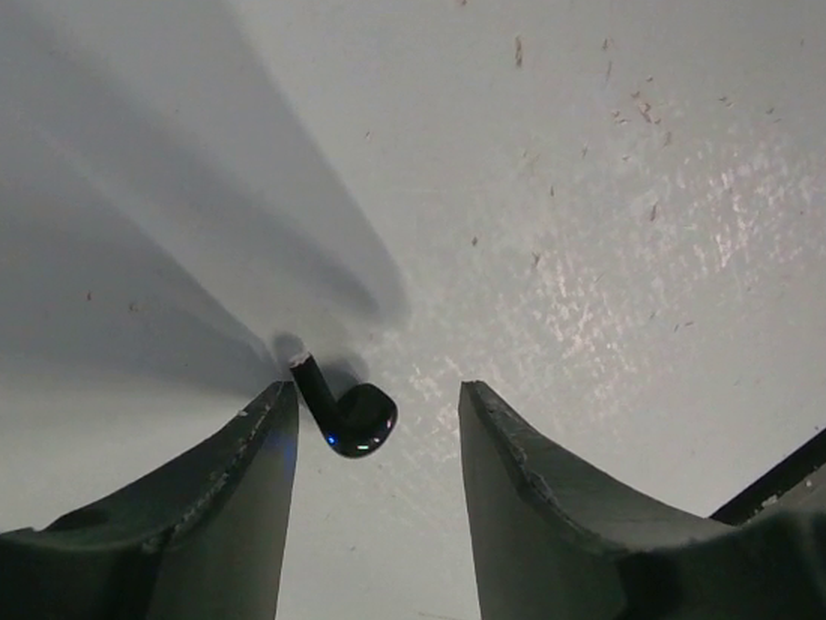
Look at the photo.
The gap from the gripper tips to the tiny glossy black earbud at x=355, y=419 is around 0.010 m.
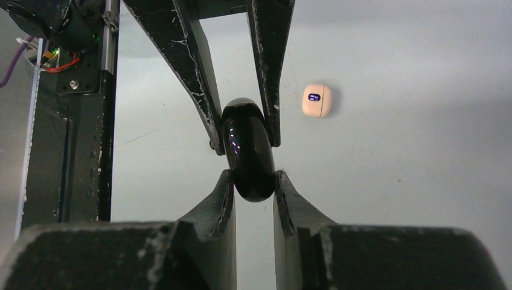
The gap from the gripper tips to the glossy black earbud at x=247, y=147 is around 0.030 m.
